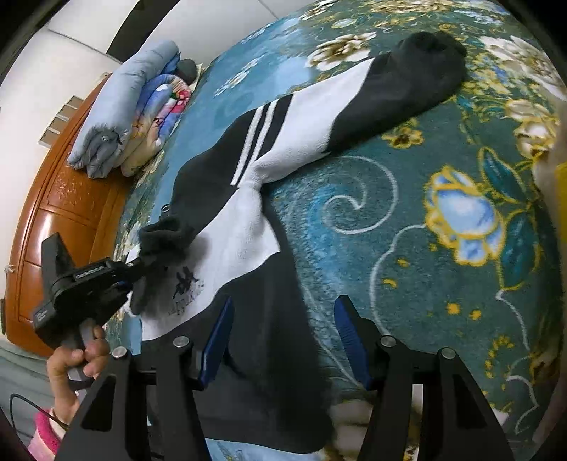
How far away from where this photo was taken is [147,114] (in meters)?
0.679

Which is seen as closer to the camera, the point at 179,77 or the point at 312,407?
the point at 312,407

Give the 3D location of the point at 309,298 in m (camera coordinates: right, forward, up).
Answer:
(0.025, 0.195, -0.050)

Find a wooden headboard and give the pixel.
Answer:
(53,212)

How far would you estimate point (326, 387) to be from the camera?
154 mm

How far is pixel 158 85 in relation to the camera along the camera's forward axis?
70.3 centimetres

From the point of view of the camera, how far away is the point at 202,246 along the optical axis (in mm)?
308

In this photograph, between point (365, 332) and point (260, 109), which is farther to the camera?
point (260, 109)

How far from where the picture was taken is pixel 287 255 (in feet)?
0.723

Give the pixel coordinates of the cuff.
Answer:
(163, 237)

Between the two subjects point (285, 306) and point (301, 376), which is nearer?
point (301, 376)

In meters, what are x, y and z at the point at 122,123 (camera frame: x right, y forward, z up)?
(-0.591, 0.548, 0.442)

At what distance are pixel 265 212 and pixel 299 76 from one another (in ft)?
0.981

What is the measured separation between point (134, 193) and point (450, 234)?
3.589 ft

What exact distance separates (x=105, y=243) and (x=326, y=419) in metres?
1.156

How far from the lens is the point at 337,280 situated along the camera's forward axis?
183mm

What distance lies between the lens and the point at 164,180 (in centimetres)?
59.8

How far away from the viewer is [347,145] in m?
0.216

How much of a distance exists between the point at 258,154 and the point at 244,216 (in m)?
0.111
